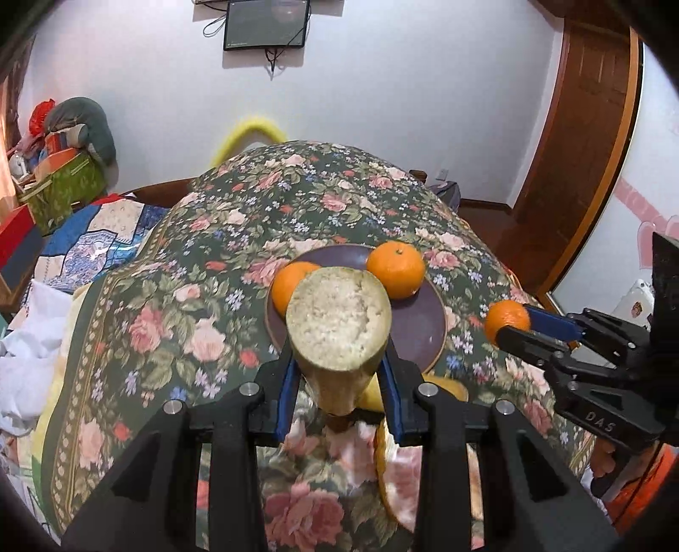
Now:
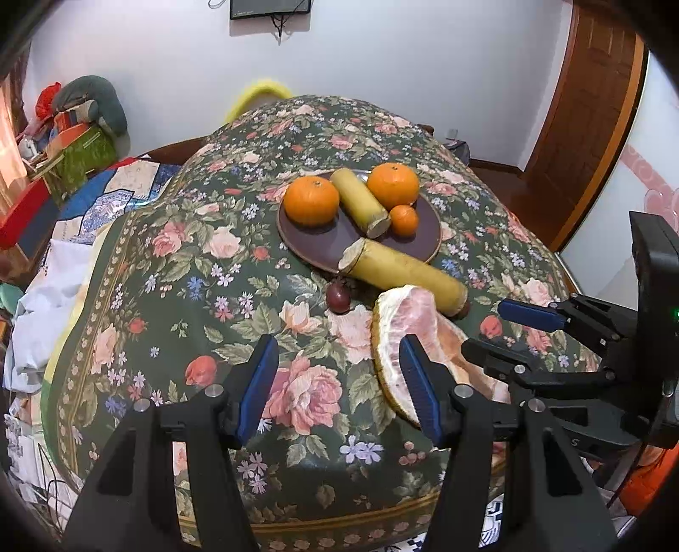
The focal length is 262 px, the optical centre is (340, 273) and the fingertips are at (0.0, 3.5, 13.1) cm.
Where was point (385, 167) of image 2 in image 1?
[387, 248]
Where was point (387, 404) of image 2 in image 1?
[388, 520]
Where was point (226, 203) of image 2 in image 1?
[208, 286]
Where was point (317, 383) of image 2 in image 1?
[318, 506]
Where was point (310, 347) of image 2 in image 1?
[308, 470]
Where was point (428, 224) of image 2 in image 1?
[432, 316]
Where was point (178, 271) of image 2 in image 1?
[159, 377]
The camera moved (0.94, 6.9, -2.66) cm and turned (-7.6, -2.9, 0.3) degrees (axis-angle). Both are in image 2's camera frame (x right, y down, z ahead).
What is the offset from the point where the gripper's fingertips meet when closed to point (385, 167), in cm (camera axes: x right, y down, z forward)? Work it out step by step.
Match in image 1: (387, 248)
Lens distortion: too large to triangulate
Depth by eye ~ 30.2 cm
Right of the camera ~ 5.5 cm
Down from the camera ~ -13.2 cm
Offset = (right, down, depth) - fingertips = (5.5, -13.2, 30.2) - (0.0, 3.5, 13.1) = (5.5, -16.7, 17.1) cm
If I closed now, would that point be between the fingertips? no
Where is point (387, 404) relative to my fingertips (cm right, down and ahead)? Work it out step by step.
Match in image 1: (388, 520)
Lens distortion: too large to triangulate
Depth by eye ~ 17.1 cm
Right of the camera ~ 3.4 cm
Down from the camera ~ 9.5 cm
Offset = (right, down, depth) - fingertips = (3.4, 9.5, 17.1) - (0.0, 3.5, 13.1) = (3.4, 6.0, 4.0) cm
If I closed now, would that point be between the fingertips? no
